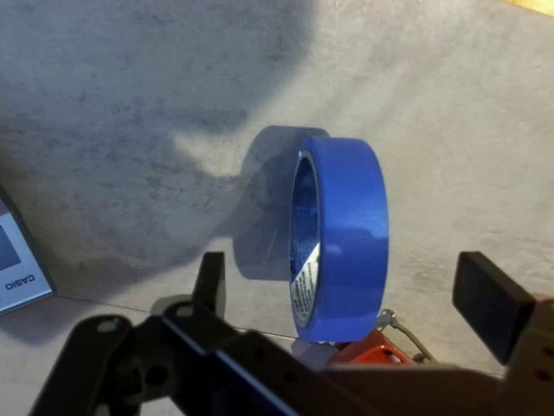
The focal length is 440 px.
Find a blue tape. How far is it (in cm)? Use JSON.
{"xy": [357, 241], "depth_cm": 15.8}
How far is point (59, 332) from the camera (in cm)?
28.8
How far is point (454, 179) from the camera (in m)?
0.247
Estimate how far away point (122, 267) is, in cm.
26.7
